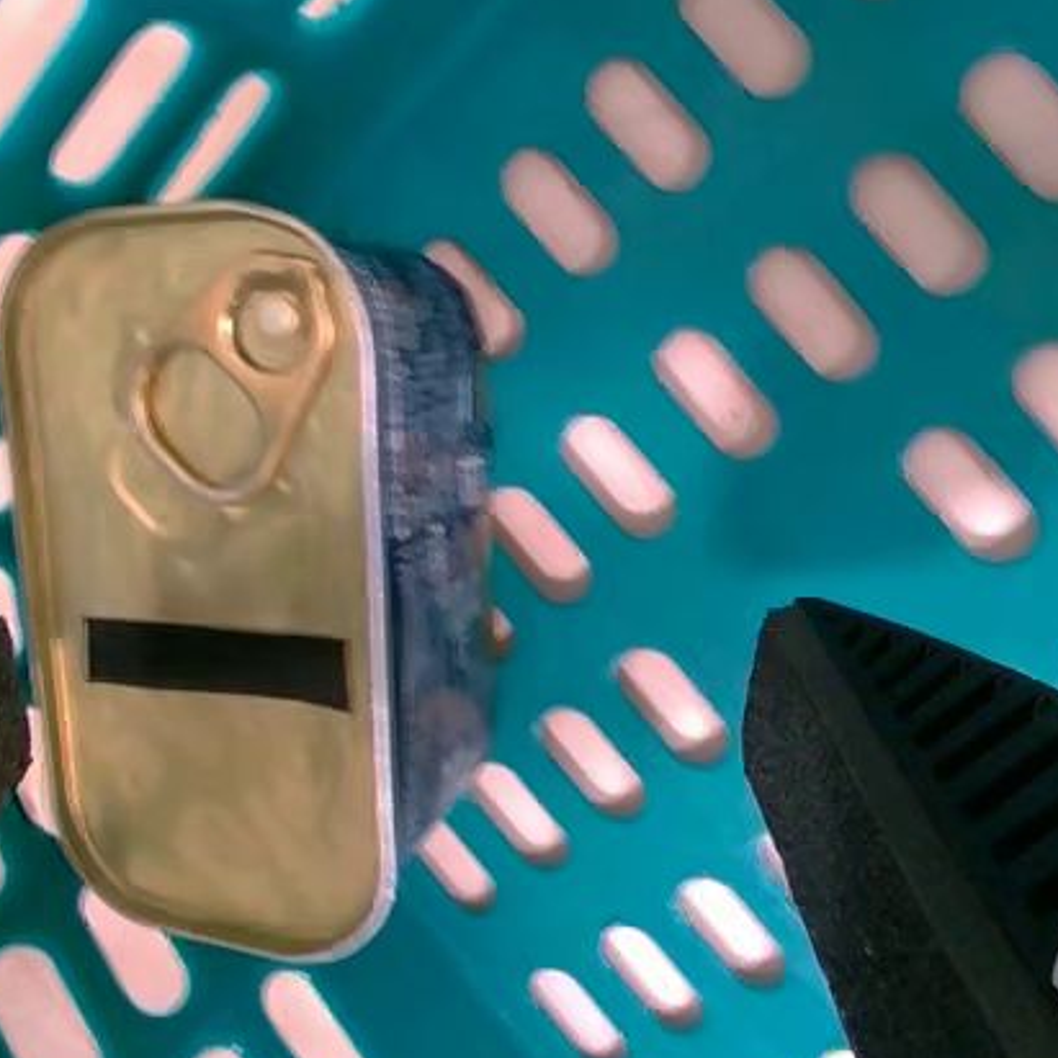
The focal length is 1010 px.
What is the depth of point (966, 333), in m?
0.143
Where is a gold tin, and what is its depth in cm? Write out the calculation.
Location: (212, 799)
Opposite edges: (177, 205), (218, 943)
Apparent size = √((218 − 177)² + (943 − 205)²) = 739 px
Physical size ≈ 10.1 cm
Depth = focal length × physical size ÷ apparent size = 1010 × 10.1 ÷ 739 = 13.8 cm
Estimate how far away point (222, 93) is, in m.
0.136
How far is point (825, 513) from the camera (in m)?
0.154
